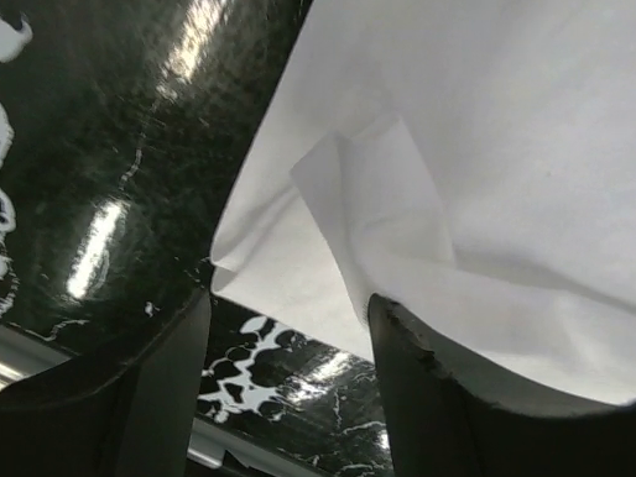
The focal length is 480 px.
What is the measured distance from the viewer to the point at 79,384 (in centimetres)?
7.3

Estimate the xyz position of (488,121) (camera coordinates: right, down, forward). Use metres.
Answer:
(0.048, -0.033, 0.139)

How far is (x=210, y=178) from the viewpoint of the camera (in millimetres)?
163

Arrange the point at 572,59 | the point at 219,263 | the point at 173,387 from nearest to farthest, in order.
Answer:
1. the point at 173,387
2. the point at 572,59
3. the point at 219,263

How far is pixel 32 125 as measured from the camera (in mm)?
158

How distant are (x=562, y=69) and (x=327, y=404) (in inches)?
7.00

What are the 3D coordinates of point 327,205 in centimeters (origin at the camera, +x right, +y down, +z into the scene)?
(0.3, -1.1, 16.0)

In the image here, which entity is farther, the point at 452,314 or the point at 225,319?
the point at 225,319

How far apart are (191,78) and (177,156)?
0.03m

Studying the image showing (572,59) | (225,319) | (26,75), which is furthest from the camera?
(225,319)

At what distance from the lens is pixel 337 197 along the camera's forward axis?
0.16 m

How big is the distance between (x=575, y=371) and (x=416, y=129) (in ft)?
0.40

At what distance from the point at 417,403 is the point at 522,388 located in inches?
0.99

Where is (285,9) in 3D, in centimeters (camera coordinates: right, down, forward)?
(-0.9, -6.1, 12.8)

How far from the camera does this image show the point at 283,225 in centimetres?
16.7

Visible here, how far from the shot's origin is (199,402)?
0.25m

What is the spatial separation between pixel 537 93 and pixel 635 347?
11.2 centimetres

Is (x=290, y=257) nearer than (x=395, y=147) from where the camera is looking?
No

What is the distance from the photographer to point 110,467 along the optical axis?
0.223ft

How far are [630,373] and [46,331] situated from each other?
0.846ft

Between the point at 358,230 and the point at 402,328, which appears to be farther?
the point at 358,230

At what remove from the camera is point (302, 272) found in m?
0.18

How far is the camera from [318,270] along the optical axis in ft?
0.58
